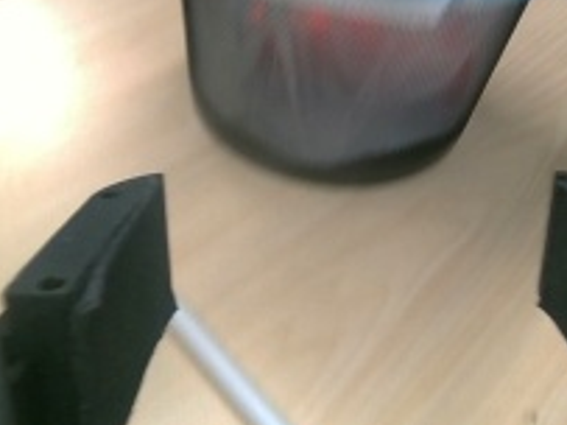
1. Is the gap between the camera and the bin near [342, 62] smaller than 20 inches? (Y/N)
Y.
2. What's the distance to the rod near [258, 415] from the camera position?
10.3 inches.
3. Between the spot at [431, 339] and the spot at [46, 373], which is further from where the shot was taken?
The spot at [431, 339].
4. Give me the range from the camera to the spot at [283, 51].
11.8 inches.
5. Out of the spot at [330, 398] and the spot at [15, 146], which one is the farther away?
The spot at [15, 146].
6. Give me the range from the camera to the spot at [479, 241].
13.4 inches.
